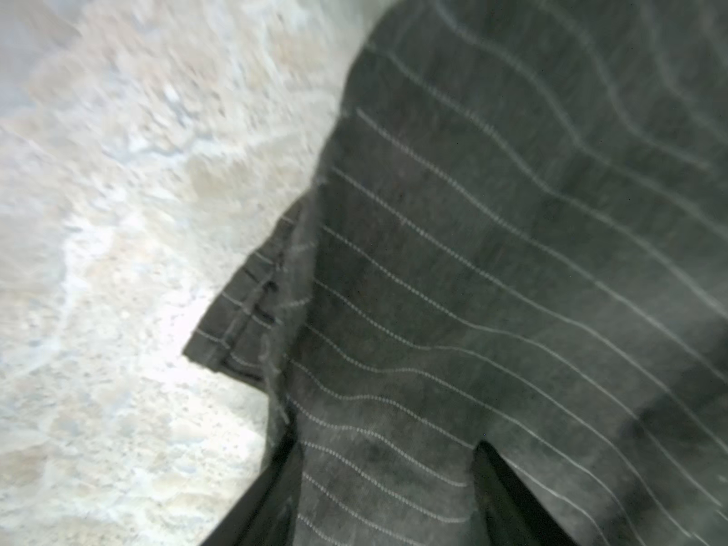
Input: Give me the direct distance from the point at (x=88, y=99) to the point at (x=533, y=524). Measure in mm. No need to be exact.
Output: The point at (x=88, y=99) and the point at (x=533, y=524) sit about 129 mm from each other.
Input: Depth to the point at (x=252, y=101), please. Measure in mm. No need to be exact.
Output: In camera coordinates, the point at (x=252, y=101) has a depth of 74 mm.
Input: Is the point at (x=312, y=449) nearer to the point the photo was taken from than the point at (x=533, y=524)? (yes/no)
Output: No.
